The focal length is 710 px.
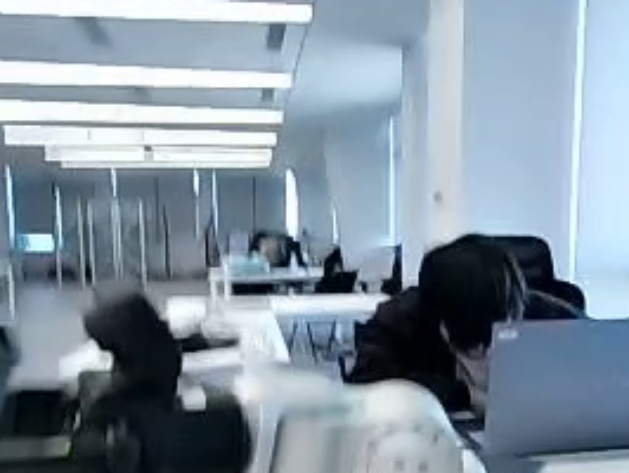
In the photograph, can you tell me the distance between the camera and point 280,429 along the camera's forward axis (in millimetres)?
322

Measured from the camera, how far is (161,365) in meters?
0.305

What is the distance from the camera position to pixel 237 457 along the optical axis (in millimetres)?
316

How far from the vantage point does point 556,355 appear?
1048 millimetres

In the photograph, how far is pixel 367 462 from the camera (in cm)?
33.7

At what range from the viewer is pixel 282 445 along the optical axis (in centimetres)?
32.3

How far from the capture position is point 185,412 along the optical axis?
309 millimetres

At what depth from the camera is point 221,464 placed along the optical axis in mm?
313

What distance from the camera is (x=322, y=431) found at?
329 mm
